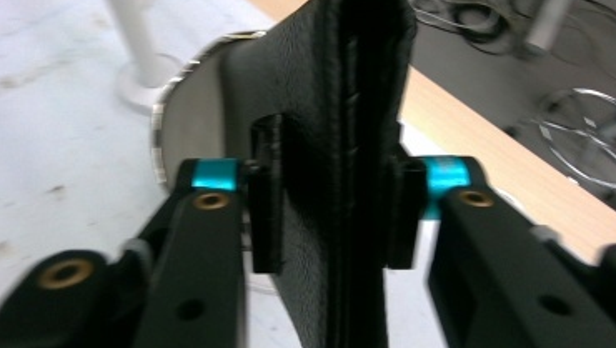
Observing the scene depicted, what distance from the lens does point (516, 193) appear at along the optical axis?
12.70 inches

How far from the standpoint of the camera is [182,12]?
352 mm

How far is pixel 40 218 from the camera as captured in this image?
25.0 cm

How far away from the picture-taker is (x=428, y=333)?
0.247m

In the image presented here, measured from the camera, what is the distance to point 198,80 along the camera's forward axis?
21.4 centimetres

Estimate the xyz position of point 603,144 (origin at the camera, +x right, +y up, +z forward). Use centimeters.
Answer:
(87.0, 8.9, 109.7)

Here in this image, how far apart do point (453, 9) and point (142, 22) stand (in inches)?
55.23

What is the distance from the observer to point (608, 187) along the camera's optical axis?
1.056 m

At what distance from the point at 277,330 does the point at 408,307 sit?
91mm

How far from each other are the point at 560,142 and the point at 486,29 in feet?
1.621

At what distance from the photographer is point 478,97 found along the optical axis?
120.0 cm

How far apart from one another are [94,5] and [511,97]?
1244 millimetres

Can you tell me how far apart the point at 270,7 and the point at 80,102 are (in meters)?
0.206

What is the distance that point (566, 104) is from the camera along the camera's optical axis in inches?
47.00

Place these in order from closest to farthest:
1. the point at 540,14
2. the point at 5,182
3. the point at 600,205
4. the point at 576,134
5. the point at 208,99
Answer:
the point at 208,99 → the point at 5,182 → the point at 600,205 → the point at 576,134 → the point at 540,14

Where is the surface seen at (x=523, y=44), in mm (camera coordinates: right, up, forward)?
(738, 447, 1255)

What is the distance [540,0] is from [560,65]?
0.331 metres

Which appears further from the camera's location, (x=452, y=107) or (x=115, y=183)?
(x=452, y=107)

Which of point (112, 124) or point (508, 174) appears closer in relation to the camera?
point (112, 124)

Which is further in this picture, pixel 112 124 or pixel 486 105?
pixel 486 105

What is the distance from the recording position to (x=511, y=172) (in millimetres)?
333

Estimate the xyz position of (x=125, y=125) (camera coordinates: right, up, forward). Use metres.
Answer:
(-0.150, 0.040, 0.290)

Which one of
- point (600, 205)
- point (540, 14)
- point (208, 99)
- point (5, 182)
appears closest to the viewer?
point (208, 99)
